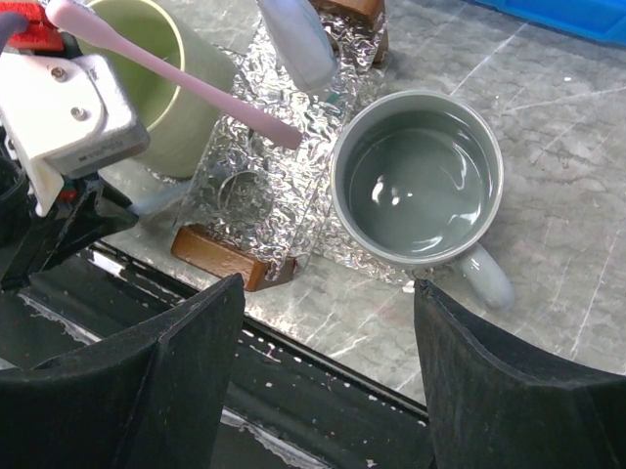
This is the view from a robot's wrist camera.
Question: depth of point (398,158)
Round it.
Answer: Maybe 29 centimetres.

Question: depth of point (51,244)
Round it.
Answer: Maybe 25 centimetres.

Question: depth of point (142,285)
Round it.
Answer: Maybe 35 centimetres.

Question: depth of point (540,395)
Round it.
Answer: Maybe 5 centimetres.

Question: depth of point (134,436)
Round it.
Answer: Maybe 8 centimetres.

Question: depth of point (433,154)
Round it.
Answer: Maybe 27 centimetres.

